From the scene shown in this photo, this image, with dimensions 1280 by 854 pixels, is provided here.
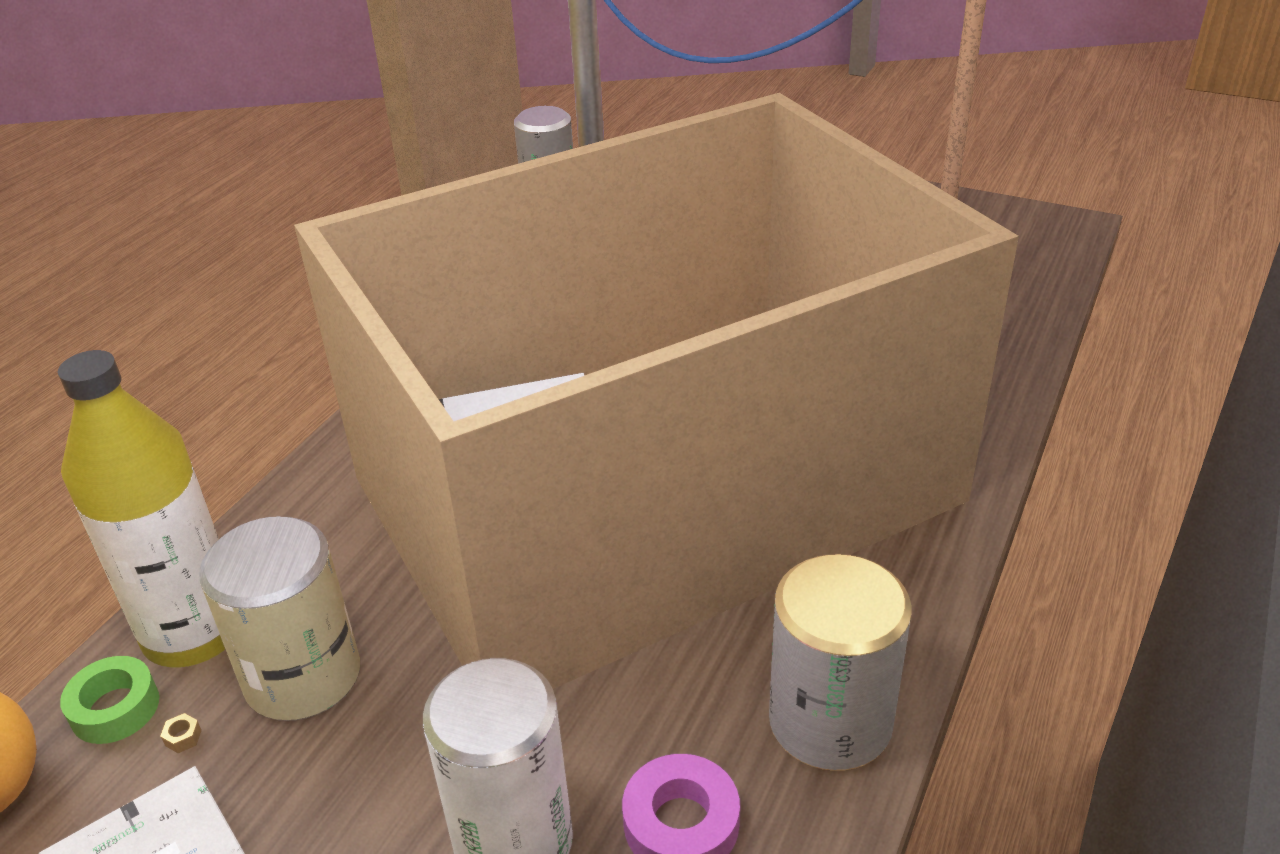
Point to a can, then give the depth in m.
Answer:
(499, 759), 0.560 m

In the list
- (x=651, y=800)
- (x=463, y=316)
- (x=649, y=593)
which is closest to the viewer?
(x=651, y=800)

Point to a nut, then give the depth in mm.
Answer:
[176,728], 723 mm

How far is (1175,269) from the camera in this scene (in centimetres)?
265.6

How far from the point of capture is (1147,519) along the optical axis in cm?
203.6

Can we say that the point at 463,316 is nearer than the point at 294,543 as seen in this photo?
No

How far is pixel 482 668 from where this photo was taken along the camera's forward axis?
0.601 metres

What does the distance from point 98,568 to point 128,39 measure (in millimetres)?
1992

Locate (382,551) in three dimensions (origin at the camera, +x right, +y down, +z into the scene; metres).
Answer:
(-0.184, 0.089, 0.843)

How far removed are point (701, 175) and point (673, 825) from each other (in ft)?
1.564

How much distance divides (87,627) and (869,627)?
167.0 centimetres

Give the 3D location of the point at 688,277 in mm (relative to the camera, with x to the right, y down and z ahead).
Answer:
(39, -120, 946)

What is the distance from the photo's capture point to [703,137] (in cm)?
87.8

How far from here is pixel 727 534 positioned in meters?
0.744

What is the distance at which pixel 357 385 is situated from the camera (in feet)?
2.486

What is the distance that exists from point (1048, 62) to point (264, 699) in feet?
11.396

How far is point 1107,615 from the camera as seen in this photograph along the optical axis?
1.870m

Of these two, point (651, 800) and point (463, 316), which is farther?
point (463, 316)

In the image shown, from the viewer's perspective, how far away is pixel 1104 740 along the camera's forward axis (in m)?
1.689
